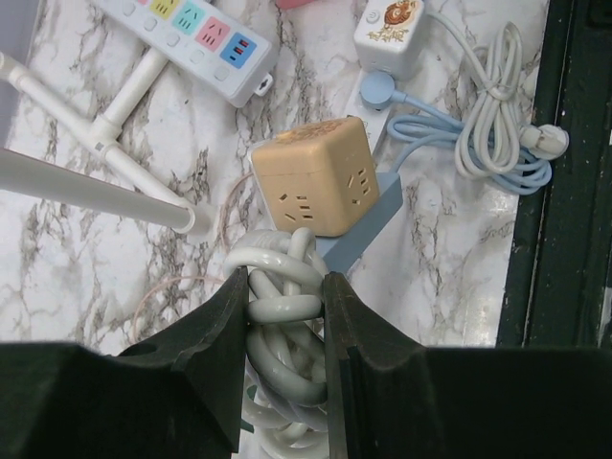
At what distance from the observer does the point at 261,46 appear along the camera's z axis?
0.415 metres

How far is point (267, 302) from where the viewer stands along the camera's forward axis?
0.426 feet

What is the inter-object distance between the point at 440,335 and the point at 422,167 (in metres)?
0.188

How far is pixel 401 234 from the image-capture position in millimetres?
423

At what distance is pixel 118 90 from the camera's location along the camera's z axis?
53.1cm

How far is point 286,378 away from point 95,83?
1.890ft

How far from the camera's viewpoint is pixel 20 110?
571mm

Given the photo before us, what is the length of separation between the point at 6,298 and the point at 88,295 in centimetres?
14.2

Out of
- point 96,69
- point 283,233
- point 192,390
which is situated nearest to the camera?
point 192,390

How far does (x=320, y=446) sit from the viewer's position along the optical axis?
0.160 metres

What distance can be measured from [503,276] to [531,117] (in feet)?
0.579

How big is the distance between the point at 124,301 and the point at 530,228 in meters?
0.499

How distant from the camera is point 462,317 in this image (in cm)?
40.0

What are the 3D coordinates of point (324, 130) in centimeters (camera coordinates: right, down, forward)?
(1.1, -5.7, 21.7)

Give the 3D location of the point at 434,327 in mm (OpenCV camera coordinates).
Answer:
(140, 106, 405)

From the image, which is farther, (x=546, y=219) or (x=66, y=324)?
(x=66, y=324)

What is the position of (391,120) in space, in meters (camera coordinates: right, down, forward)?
(0.094, -0.121, 0.415)

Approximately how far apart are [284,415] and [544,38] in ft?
1.564

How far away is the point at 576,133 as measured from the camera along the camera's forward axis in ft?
1.291

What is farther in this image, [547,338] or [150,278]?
[150,278]

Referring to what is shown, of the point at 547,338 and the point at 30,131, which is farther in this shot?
the point at 30,131

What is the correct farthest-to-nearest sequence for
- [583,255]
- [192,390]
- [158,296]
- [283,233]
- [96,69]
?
1. [96,69]
2. [158,296]
3. [583,255]
4. [283,233]
5. [192,390]

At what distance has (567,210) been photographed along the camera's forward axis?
1.272 ft
